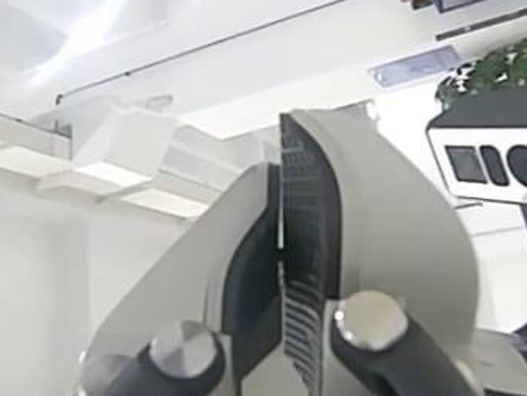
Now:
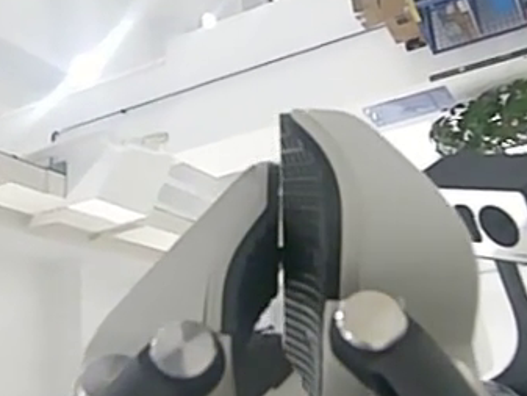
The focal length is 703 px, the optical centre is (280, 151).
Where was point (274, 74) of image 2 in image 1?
[278, 34]
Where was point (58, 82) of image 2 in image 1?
[61, 44]
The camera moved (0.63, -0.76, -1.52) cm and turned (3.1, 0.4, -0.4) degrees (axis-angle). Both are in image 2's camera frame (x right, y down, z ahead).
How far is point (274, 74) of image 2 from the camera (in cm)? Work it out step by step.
Same point in image 1: (278, 34)
Lens distortion: small
Without the rotation = (278, 34) rotated by (-3.1, -0.4, 0.4) degrees = (274, 73)
Parallax in y = 73 − 74 = -1 px, too small to triangulate
Depth by eye ≈ 617.4 cm
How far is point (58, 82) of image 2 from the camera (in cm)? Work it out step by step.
Same point in image 1: (61, 44)
Lens distortion: small
Without the rotation = (61, 44) rotated by (-3.1, -0.4, 0.4) degrees = (58, 81)
Parallax in y = 81 − 82 = -1 px, too small to triangulate
Depth by eye ≈ 631.9 cm
